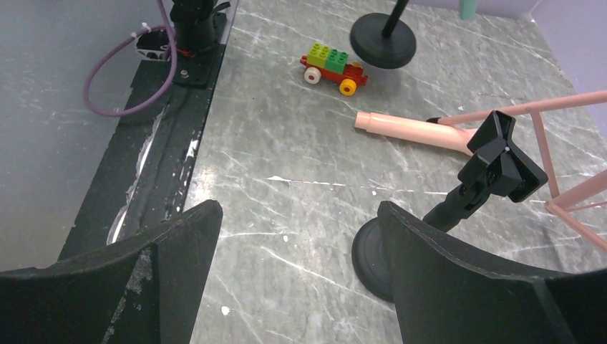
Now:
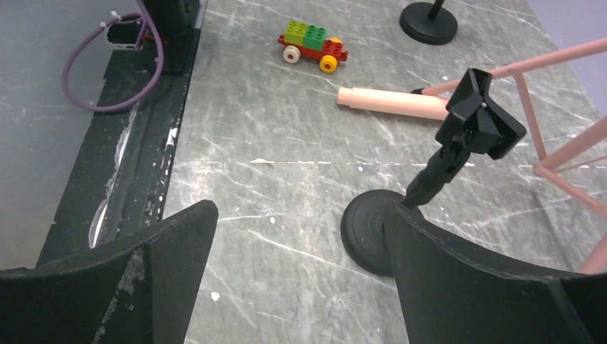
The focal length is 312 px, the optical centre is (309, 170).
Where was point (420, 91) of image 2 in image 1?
[436, 120]
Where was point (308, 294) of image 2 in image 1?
[316, 315]
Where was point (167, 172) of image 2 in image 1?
[185, 183]
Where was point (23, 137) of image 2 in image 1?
[51, 139]
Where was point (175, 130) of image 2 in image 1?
[195, 142]
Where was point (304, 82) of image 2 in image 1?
[323, 103]
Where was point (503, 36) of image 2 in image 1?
[519, 70]
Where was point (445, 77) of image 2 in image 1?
[461, 107]
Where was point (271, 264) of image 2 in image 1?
[282, 282]
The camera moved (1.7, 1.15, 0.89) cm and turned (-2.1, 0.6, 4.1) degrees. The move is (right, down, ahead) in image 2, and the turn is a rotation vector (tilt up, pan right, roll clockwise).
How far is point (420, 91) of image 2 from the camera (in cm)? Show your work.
Same point in image 1: (436, 120)
Lens distortion: small
Corrected for the turn = (436, 120) rotated by (2.1, -0.6, -4.1) degrees = (429, 100)
Disparity in x = 429 - 420 = 9 px, too small to triangulate
Depth ≈ 49.5 cm
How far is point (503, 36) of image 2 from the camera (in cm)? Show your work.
Same point in image 1: (519, 70)
Lens distortion: small
Corrected for the turn = (519, 70) rotated by (2.1, -0.6, -4.1) degrees = (509, 43)
Disparity in y = 43 - 36 = 7 px, too small to triangulate
Depth ≈ 62.9 cm
